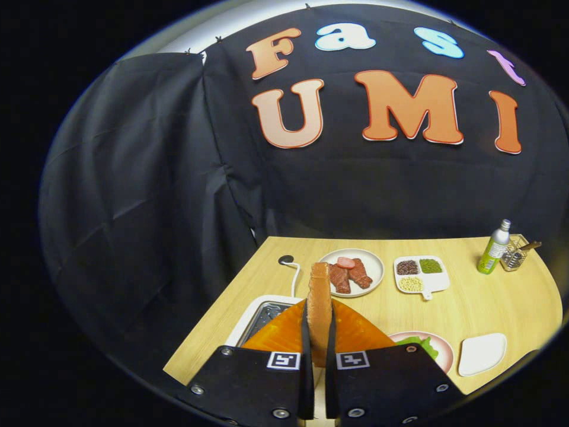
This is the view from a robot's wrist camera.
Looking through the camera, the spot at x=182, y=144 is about 27 inches away.
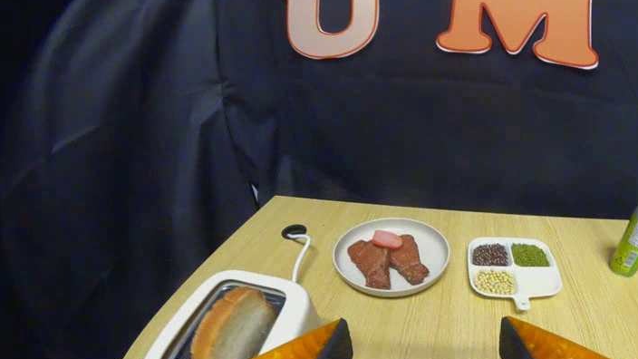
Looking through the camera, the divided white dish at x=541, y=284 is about 13 inches away.
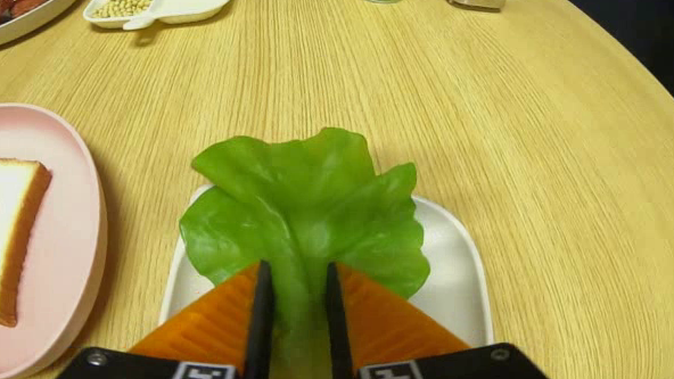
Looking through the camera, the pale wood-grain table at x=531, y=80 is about 11 inches away.
